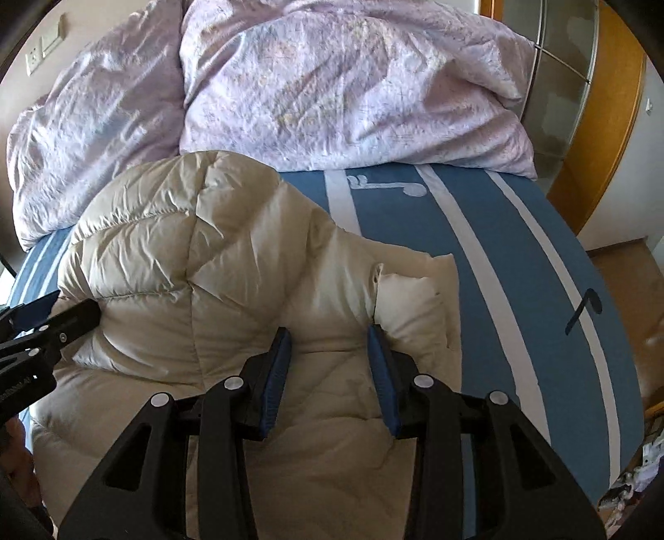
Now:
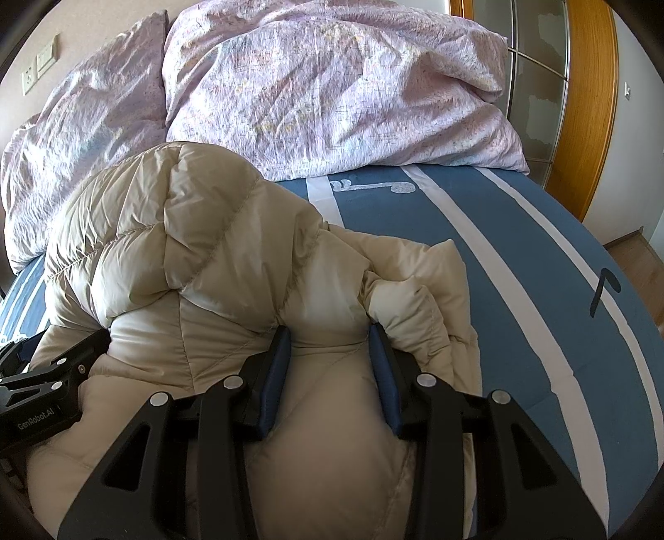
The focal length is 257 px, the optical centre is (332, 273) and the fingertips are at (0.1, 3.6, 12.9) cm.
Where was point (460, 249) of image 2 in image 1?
[459, 258]
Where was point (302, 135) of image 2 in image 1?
[323, 129]
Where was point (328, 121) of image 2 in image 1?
[349, 118]
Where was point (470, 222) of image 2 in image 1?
[471, 231]
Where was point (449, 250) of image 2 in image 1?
[447, 262]
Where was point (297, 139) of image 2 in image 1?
[318, 133]
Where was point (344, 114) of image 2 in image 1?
[365, 114]
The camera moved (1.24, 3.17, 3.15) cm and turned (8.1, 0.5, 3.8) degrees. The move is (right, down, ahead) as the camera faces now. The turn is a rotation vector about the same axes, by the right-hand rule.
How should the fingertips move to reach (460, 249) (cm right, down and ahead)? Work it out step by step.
Same point in image 1: (459, 258)
Lens distortion: small
Corrected for the turn = (459, 258) rotated by (-8.1, -0.5, -3.8) degrees = (456, 286)
Shift in y = 286 - 249 = 37 px
Pixels from centre = 286 - 273 = 13 px
Depth = (focal length · move down - pixels from centre · move ahead) / shift = (257 · 3.17 - 13 · 3.15) / 37 = (814.69 - 40.95) / 37 = 773.74 / 37 = 20.9 cm
Right of the camera ≈ 11.5 cm
Down from the camera ≈ -2.1 cm
From the fingertips = (right, down, depth) - fingertips = (11.5, -2.1, 20.9) - (0.1, 3.6, 12.9) = (11.4, -5.7, 8.0) cm
Would the fingertips close on that exact spot? no
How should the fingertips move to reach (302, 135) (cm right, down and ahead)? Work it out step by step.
Same point in image 1: (323, 129)
Lens distortion: significant, but it mostly cancels in the depth
Corrected for the turn = (323, 129) rotated by (-8.1, -0.5, -3.8) degrees = (314, 174)
Shift in y = 174 - 135 = 39 px
Pixels from centre = 174 - 273 = -99 px
Depth = (focal length · move down - pixels from centre · move ahead) / shift = (257 · 3.17 - (-99) · 3.15) / 39 = (814.69 - (-311.85)) / 39 = 1126.54 / 39 = 28.9 cm
Right of the camera ≈ -3.7 cm
Down from the camera ≈ -17.4 cm
From the fingertips = (right, down, depth) - fingertips = (-3.7, -17.4, 28.9) - (0.1, 3.6, 12.9) = (-3.8, -21.0, 16.0) cm
Would the fingertips close on that exact spot? no
